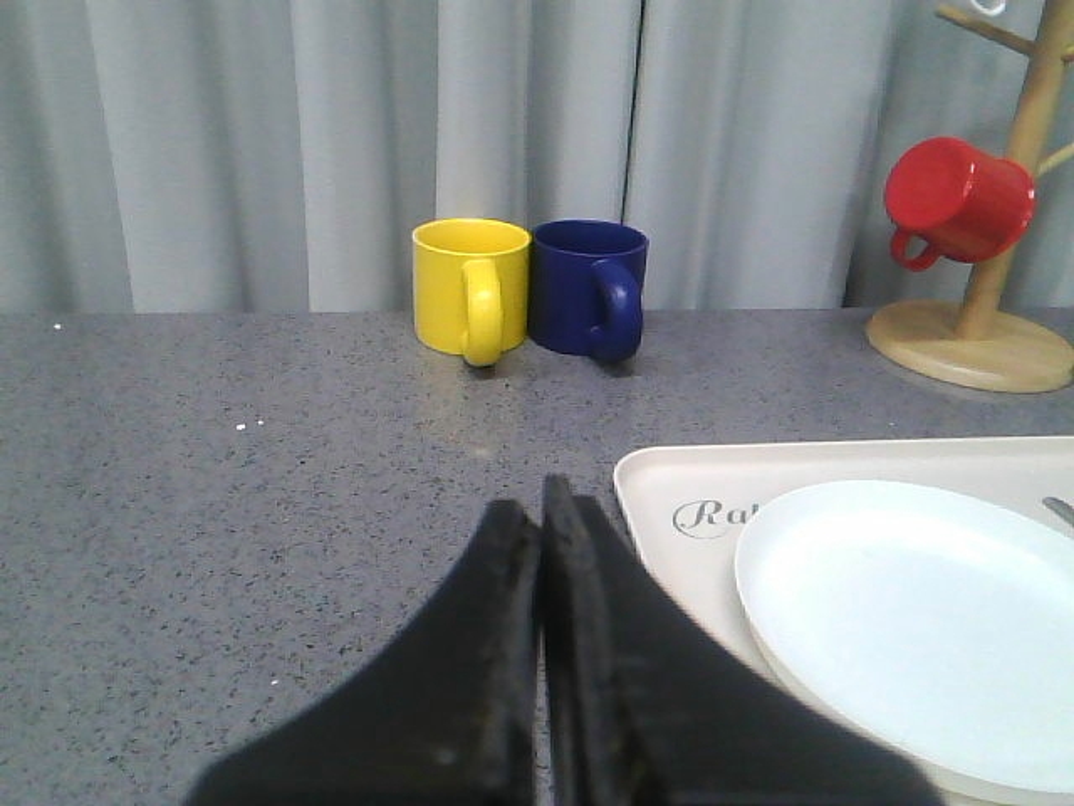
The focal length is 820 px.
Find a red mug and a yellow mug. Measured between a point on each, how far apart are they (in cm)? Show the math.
Red mug: at (957, 197), depth ≈ 53.3 cm
Yellow mug: at (472, 261), depth ≈ 57.4 cm
Offset across the image ≈ 31.7 cm
Depth offset = 57.4 - 53.3 = 4.1 cm
Straight-line distance = sqrt(offset across the image^2 + depth offset^2) = sqrt(31.7^2 + 4.1^2) = 32.0 cm
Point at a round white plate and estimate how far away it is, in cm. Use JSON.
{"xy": [908, 605], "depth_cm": 38.5}
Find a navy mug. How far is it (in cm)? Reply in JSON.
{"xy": [588, 264], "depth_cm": 58.0}
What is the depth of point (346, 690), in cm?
7.1
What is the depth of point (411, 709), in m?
0.07
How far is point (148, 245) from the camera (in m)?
0.64
